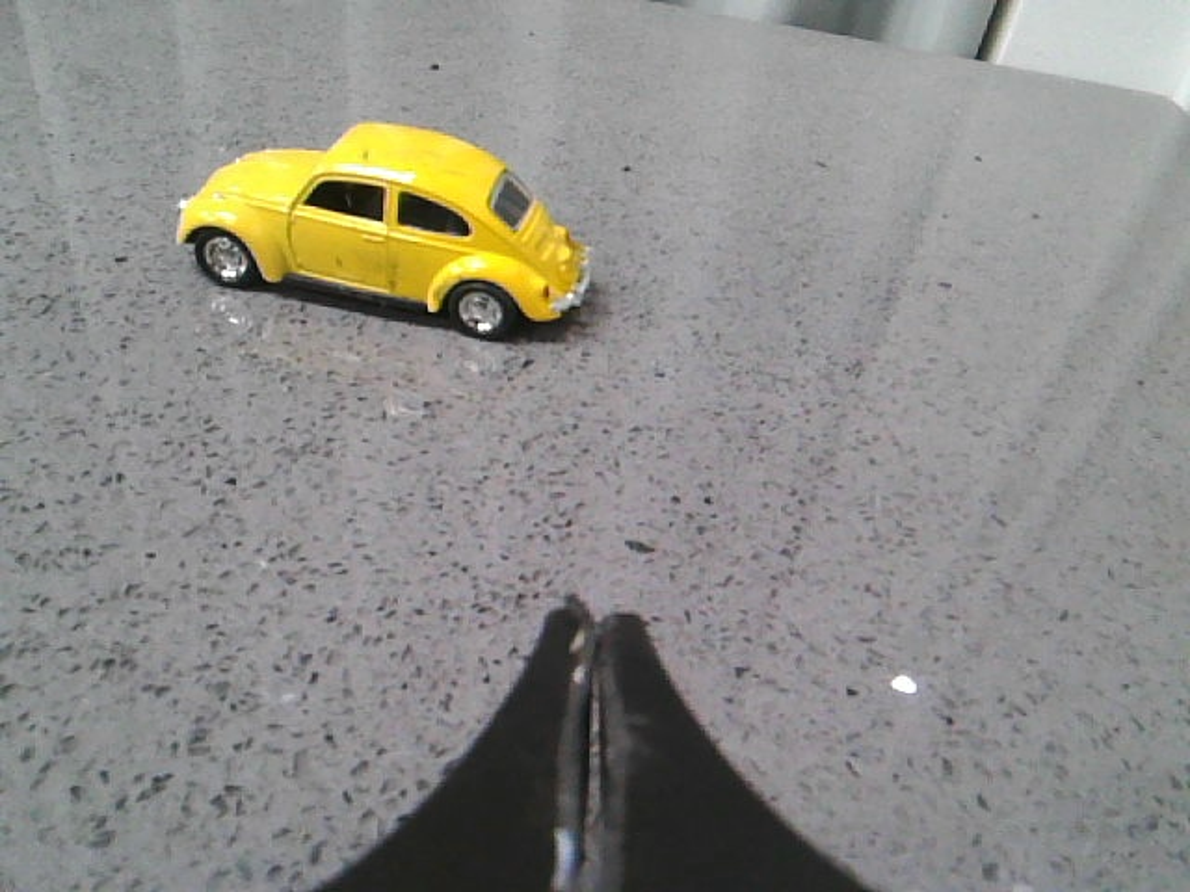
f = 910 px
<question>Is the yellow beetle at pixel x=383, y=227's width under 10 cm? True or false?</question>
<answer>True</answer>
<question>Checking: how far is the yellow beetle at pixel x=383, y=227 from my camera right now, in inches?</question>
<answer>The yellow beetle at pixel x=383, y=227 lies at roughly 9.1 in from the camera.</answer>
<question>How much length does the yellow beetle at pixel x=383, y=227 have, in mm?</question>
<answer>The longest side of the yellow beetle at pixel x=383, y=227 is approximately 105 mm.</answer>
